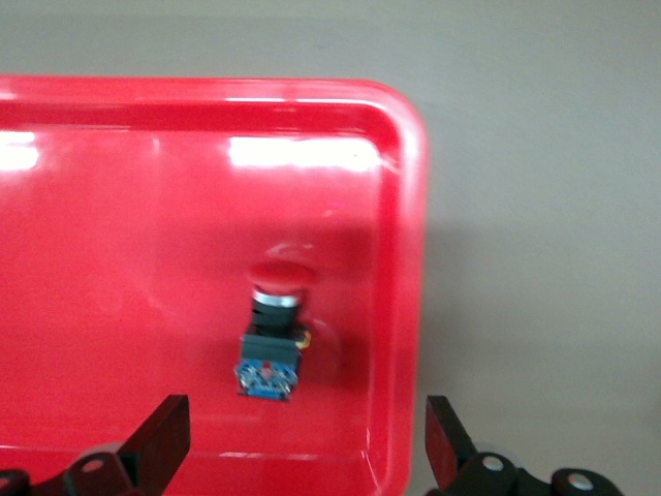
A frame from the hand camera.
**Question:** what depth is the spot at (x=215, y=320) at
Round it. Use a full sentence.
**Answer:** The spot at (x=215, y=320) appears at a camera distance of 0.26 m.

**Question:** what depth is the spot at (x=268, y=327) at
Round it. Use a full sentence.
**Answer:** The spot at (x=268, y=327) appears at a camera distance of 0.23 m.

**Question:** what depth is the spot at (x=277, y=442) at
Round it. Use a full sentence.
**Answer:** The spot at (x=277, y=442) appears at a camera distance of 0.27 m.

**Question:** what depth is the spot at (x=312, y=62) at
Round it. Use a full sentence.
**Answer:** The spot at (x=312, y=62) appears at a camera distance of 0.23 m.

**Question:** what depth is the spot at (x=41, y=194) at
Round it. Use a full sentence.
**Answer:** The spot at (x=41, y=194) appears at a camera distance of 0.25 m.

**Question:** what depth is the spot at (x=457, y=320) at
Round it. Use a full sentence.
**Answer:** The spot at (x=457, y=320) appears at a camera distance of 0.25 m.

